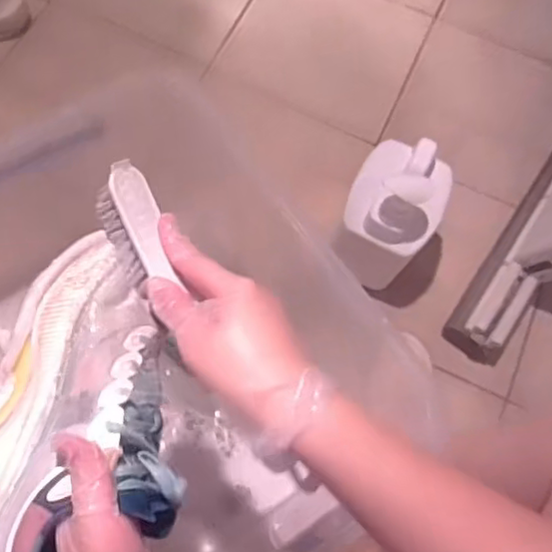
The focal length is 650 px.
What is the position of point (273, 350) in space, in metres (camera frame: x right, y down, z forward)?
(-0.004, 0.041, 0.361)

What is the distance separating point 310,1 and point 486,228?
496 millimetres

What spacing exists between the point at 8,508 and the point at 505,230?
0.864m

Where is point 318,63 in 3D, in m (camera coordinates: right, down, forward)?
(0.062, -0.357, 1.122)

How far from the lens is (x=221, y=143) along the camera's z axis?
0.914 meters

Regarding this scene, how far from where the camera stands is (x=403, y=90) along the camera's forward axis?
1.120m

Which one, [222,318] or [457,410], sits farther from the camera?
[457,410]

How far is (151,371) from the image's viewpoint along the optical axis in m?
0.392

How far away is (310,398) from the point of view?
1.139ft

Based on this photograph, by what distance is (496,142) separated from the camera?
3.650 ft

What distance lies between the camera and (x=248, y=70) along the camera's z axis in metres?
1.085

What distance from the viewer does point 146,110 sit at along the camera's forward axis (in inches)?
31.86

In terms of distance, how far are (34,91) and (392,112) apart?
0.574 meters

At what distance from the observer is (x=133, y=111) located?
79.0cm

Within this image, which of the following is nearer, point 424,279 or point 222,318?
point 222,318

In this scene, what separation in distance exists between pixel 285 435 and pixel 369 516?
0.185 feet

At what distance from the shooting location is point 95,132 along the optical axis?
684 millimetres

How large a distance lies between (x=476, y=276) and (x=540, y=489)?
480 millimetres

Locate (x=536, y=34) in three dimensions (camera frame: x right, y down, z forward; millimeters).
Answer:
(436, -418, 1218)

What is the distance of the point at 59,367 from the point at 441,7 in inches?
42.15
